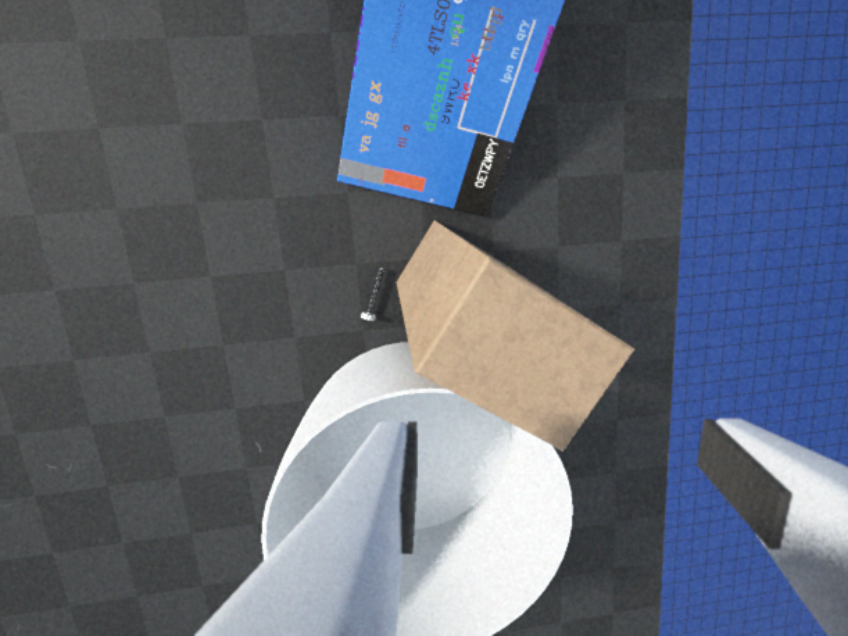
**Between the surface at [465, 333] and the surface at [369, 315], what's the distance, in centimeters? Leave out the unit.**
11.6

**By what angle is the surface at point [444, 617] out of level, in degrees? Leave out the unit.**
88

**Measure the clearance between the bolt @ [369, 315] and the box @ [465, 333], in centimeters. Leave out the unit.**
0.7

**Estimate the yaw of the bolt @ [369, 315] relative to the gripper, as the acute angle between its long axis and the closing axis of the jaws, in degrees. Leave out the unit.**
73

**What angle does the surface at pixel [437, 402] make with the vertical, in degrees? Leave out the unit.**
90

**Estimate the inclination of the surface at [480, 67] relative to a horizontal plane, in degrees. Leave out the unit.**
24

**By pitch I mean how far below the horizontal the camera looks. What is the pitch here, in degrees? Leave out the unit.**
73

